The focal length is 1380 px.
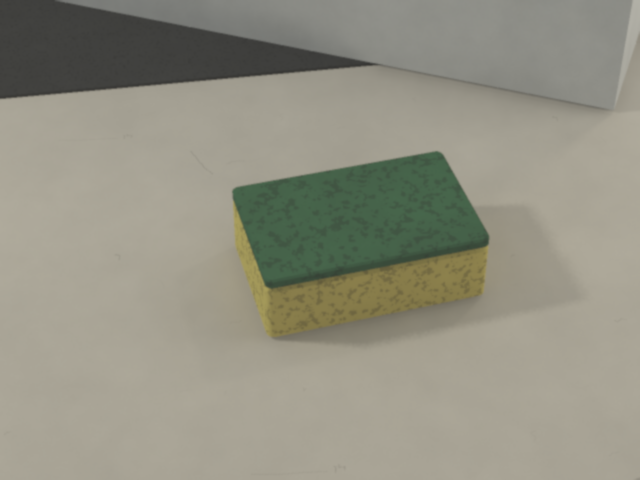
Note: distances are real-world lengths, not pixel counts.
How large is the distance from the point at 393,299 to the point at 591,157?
0.174m

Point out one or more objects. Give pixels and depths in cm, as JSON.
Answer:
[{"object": "sponge", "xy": [358, 242], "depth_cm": 67.3}]

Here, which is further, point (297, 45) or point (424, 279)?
point (297, 45)

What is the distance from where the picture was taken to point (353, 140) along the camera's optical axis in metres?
0.799

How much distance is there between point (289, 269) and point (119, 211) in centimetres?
13.6

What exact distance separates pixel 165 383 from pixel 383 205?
0.140 metres

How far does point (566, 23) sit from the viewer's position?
791mm

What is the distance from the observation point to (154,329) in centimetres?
68.5

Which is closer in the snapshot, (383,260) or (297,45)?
(383,260)

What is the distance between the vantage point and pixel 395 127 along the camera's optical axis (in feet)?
2.653

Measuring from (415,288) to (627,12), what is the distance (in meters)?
0.215

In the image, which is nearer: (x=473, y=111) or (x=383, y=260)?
(x=383, y=260)

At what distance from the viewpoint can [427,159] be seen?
72.2 cm

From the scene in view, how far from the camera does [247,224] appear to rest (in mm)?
683

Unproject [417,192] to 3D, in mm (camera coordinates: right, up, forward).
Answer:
(49, 24, 702)

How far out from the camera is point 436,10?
81.5 cm

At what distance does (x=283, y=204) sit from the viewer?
2.280ft

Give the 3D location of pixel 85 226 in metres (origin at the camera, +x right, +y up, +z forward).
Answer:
(-0.126, 0.007, 0.743)
